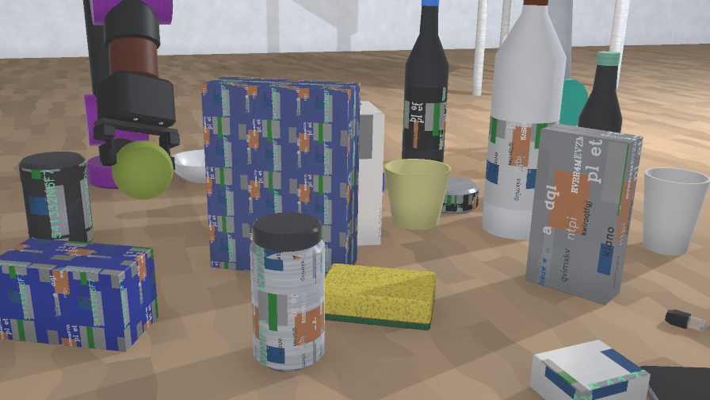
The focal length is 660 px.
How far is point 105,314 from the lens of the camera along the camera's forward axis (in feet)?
1.915

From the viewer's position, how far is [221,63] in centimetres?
274.2

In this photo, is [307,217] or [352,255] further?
[352,255]

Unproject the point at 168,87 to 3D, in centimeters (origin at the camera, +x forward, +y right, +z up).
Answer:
(79.2, -22.3, 13.4)

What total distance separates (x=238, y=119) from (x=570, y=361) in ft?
1.336

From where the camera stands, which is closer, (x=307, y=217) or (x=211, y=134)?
(x=307, y=217)

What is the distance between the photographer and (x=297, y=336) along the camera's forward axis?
1.810ft

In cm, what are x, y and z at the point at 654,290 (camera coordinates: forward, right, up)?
(73.2, 33.0, -10.0)

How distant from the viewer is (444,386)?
0.551 meters

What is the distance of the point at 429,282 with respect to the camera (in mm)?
669

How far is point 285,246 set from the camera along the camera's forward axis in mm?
528

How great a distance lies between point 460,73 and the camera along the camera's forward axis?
254.9 centimetres

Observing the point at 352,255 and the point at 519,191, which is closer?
the point at 352,255

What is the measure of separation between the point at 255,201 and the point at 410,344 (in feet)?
0.787

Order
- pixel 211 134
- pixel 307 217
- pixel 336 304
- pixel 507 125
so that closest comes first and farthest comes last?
pixel 307 217 < pixel 336 304 < pixel 211 134 < pixel 507 125

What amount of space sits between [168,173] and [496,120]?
413 mm

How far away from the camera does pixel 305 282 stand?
540 mm

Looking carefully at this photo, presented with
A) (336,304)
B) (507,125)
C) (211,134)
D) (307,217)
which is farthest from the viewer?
(507,125)

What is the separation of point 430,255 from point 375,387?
0.961ft

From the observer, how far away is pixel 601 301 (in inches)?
27.45

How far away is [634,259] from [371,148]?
1.152 feet

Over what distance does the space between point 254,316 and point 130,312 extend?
0.122 metres

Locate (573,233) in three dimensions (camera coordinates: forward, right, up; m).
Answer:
(0.702, 0.231, -0.036)
